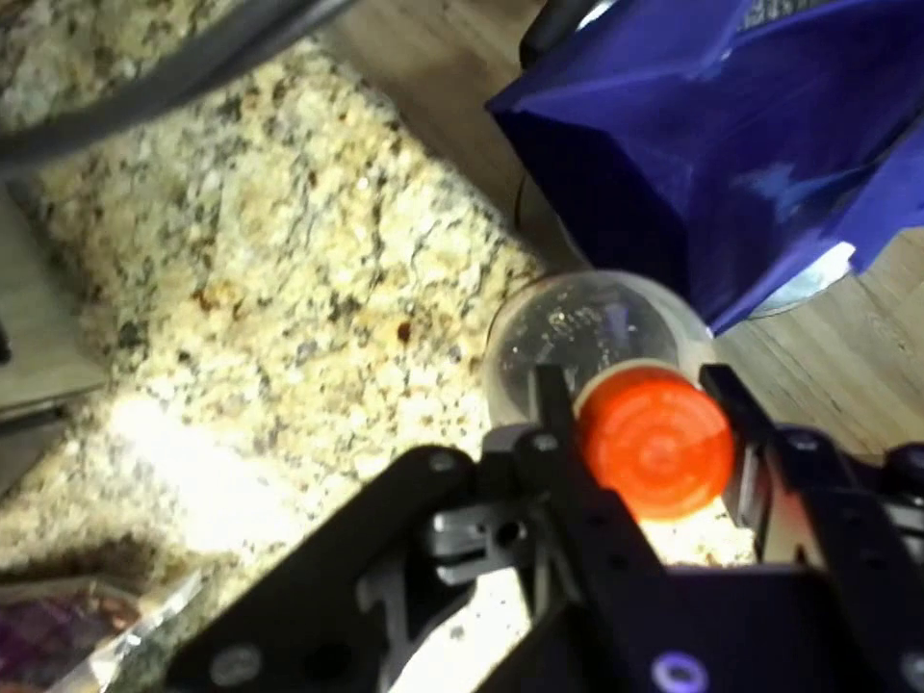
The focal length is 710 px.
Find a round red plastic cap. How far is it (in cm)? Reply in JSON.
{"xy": [658, 444], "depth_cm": 14.1}
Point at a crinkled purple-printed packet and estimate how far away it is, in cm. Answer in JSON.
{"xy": [35, 635], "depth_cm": 29.8}
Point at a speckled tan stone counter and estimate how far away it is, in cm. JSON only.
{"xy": [351, 231], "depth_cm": 35.1}
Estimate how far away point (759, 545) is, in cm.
13.5
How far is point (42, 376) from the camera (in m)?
0.280
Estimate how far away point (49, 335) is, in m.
0.295
